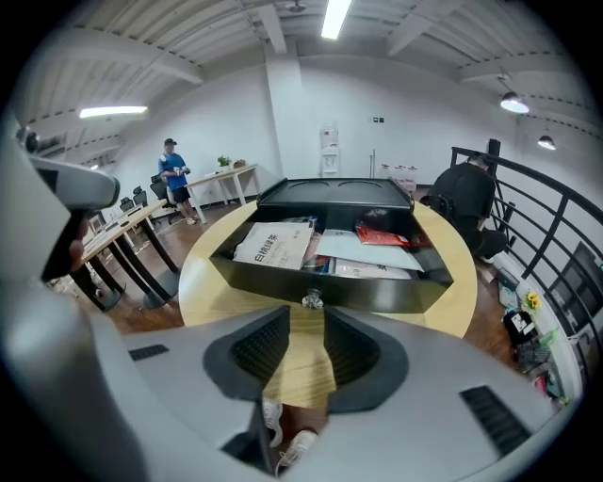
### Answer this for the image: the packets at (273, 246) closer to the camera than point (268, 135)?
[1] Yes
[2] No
[1]

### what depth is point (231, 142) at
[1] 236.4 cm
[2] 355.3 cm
[1]

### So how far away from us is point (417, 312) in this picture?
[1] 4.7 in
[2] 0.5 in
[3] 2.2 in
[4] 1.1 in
[1]

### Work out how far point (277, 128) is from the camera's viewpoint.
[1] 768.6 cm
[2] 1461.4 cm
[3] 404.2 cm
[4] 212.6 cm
[4]

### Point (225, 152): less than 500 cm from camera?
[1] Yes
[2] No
[1]

